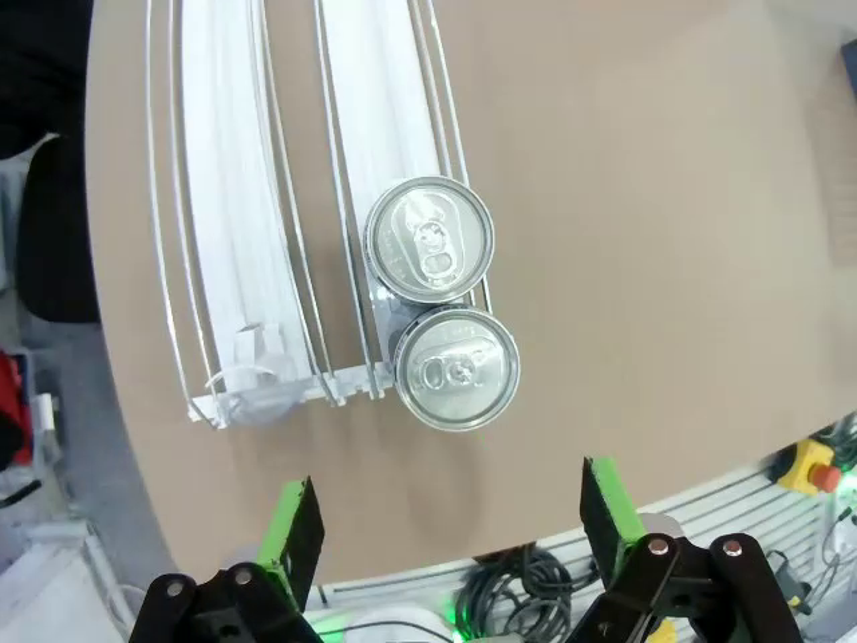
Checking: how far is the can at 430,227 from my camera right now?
Depth: 199 millimeters.
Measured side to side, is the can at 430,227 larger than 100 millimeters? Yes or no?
No.
